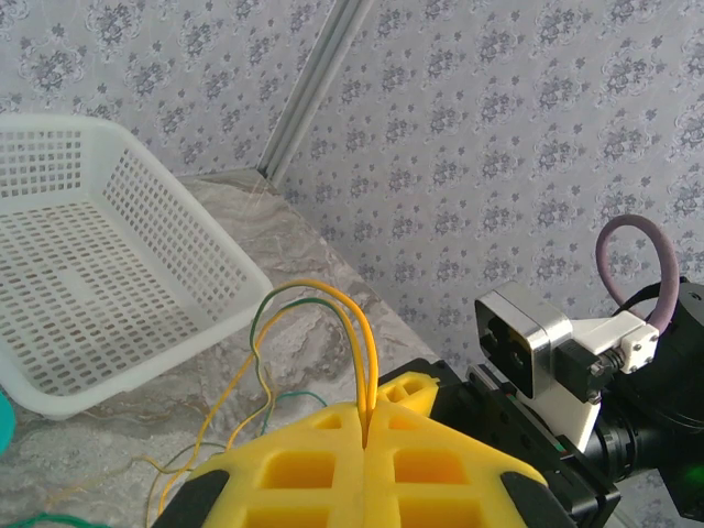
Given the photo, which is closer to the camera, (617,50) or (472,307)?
(617,50)

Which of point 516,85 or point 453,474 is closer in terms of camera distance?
point 453,474

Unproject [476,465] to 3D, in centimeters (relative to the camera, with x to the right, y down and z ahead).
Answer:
(1.8, 3.0, 6.5)

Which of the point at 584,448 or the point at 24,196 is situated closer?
the point at 584,448

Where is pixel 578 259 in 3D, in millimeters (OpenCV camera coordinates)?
(336, -9, 654)

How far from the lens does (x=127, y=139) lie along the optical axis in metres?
0.556

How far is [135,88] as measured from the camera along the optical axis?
1.869 feet

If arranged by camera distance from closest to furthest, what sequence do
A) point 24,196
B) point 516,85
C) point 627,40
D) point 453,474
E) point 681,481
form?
point 453,474 < point 681,481 < point 24,196 < point 627,40 < point 516,85

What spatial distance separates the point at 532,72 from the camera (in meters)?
0.622

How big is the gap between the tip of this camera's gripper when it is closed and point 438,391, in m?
0.153

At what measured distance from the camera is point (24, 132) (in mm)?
487

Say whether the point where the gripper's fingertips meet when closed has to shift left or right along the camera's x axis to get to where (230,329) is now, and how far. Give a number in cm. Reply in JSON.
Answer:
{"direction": "left", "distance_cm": 12.9}

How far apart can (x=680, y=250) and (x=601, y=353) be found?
1.719 ft

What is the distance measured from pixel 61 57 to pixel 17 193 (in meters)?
0.169

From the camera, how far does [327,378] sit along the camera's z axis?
59.0 centimetres

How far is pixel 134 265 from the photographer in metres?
0.546

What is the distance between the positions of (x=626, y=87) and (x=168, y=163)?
69.1 centimetres

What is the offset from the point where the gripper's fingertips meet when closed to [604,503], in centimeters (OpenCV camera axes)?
(10.5, 6.7, 9.0)

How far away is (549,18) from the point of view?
1.947 feet

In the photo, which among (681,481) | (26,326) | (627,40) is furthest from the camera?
(627,40)

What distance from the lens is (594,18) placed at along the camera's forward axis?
22.30 inches

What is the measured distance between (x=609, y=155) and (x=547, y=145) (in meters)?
0.085

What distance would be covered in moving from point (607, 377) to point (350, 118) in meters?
0.705

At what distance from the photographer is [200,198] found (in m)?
0.717

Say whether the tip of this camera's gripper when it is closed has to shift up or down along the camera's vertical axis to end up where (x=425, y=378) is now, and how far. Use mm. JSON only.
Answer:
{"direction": "down", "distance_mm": 29}

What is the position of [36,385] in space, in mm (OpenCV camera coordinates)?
(-299, 113, 398)

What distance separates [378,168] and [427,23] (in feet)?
0.812
